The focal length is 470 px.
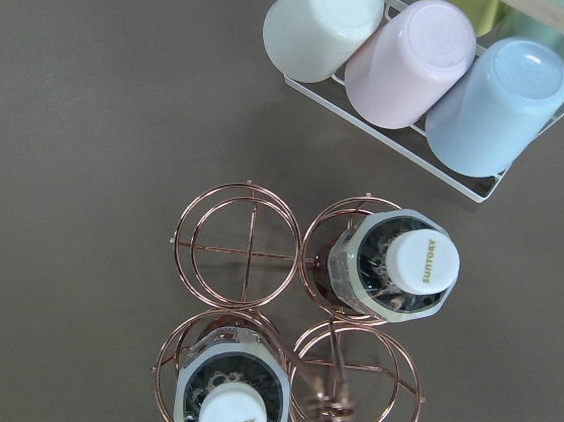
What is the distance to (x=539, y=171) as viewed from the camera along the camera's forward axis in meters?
0.441

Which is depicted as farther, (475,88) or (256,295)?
(256,295)

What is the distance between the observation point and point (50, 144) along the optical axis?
48.9cm

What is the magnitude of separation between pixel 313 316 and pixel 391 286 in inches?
6.85

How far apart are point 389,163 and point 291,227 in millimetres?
114

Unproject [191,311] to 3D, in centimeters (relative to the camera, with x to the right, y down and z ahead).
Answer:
(-8.5, 9.5, 44.4)

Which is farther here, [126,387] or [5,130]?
[5,130]

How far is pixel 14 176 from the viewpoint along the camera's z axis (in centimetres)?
48.5

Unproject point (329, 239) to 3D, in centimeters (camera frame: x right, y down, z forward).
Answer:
(4.5, 2.7, 44.6)

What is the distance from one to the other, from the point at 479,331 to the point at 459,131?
0.188m

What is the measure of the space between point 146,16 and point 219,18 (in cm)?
8.2

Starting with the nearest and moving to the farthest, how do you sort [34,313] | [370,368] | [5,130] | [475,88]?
[475,88], [370,368], [34,313], [5,130]

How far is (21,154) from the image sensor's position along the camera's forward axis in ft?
1.606

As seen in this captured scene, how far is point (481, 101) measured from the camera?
31.7 cm

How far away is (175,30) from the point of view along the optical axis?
50.4 cm

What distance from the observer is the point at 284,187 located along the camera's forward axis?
460 mm

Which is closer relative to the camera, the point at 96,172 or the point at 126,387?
the point at 126,387

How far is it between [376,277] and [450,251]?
45 millimetres

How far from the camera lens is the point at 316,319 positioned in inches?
17.02

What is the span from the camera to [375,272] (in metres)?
0.281

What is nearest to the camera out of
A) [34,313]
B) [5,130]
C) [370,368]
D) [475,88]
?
[475,88]

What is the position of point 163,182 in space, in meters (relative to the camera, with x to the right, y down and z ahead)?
(-0.119, -0.029, 0.471)

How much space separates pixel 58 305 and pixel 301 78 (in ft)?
1.033
